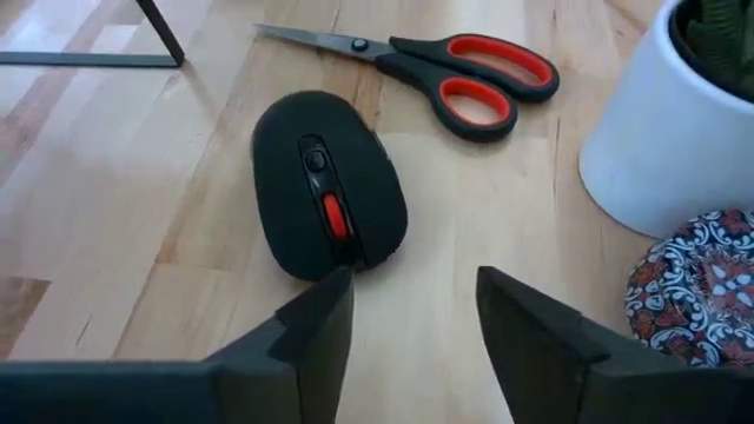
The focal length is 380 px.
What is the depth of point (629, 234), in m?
0.172
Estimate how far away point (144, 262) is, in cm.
18.0
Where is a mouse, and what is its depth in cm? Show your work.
Position in the image: (328, 186)
Edge pixels: (257, 198), (393, 165)
Span in pixels = √((393 − 257)² + (198 − 165)²) = 140 px
Physical span ≈ 5.9 cm
Distance from the camera = focal length × physical span ÷ span in pixels = 380 × 5.9 ÷ 140 = 16.0 cm
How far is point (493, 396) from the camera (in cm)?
14.3
